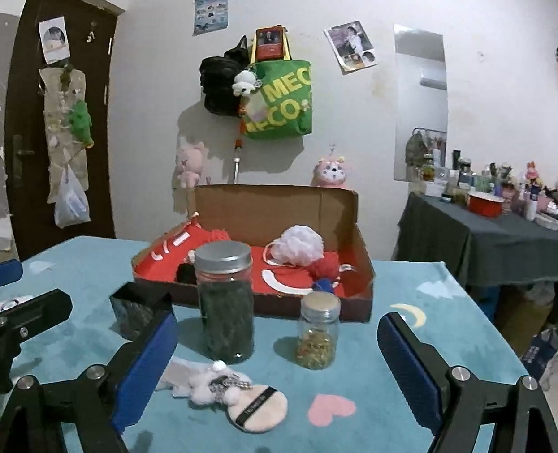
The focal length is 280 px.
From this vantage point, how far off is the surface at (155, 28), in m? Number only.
1.271
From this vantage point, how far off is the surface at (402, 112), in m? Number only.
1.228
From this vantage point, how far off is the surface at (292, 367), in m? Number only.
0.270
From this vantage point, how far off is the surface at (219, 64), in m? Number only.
1.083
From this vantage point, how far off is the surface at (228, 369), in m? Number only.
0.246
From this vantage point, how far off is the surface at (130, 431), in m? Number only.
0.166
